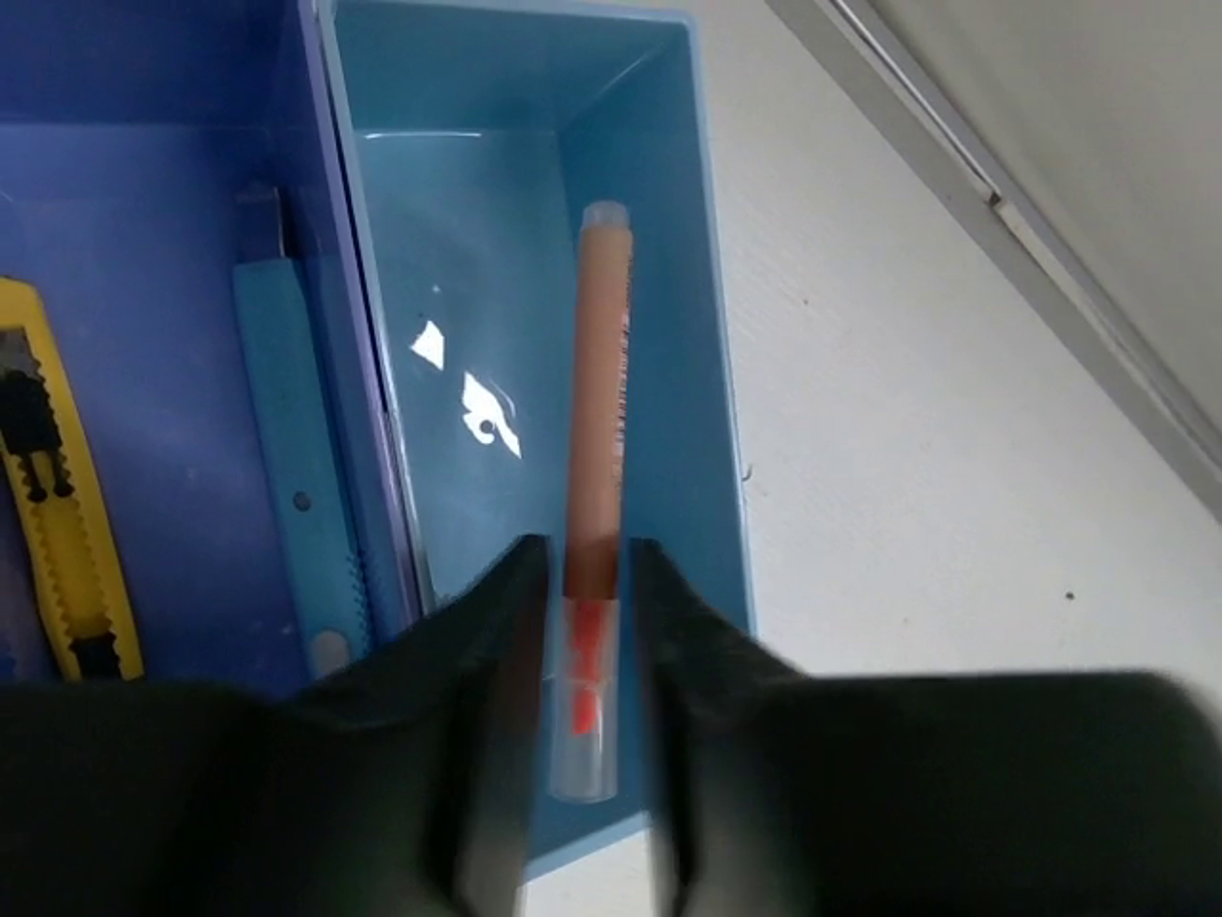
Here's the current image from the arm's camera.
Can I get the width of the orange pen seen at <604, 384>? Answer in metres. 0.010 m
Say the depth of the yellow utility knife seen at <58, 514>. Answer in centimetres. 15.8 cm
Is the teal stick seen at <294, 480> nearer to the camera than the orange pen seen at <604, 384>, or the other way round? the orange pen
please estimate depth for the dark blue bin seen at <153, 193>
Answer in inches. 6.5 in
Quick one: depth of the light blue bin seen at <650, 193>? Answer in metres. 0.174 m
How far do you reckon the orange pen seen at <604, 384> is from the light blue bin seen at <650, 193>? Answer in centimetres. 5.4 cm
